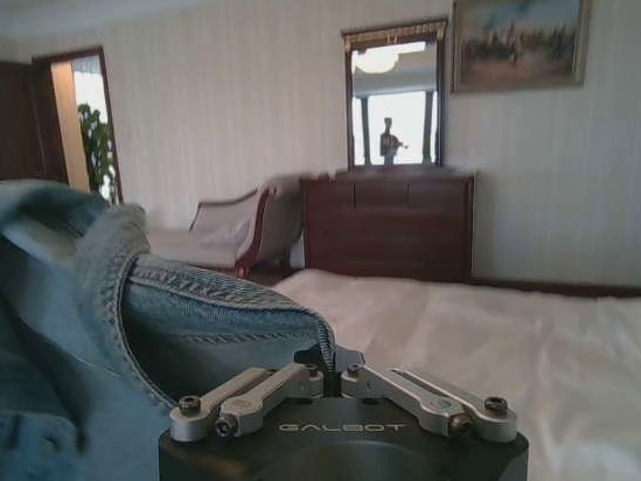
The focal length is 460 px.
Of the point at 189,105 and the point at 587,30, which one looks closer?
the point at 587,30

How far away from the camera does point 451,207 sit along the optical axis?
293.7 centimetres

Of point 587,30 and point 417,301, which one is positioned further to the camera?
point 587,30

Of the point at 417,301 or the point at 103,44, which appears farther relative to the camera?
the point at 103,44

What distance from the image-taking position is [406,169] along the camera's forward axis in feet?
10.742

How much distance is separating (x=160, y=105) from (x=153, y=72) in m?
0.289

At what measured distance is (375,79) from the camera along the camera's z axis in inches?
133.16

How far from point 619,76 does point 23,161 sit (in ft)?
16.500

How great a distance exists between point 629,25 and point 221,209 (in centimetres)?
312.4

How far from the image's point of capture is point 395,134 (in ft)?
11.238

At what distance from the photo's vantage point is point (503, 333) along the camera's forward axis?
1188 mm

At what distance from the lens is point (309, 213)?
128.73 inches

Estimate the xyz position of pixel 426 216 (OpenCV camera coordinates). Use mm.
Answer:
(688, -155, 3004)

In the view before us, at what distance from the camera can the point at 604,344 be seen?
111.7 centimetres

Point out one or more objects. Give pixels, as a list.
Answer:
- jacket (216, 319)

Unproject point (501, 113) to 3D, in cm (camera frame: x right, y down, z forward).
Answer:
(123.7, -86.8, 318.4)

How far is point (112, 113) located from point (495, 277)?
370.5 centimetres

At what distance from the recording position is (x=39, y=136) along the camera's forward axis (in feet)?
14.921
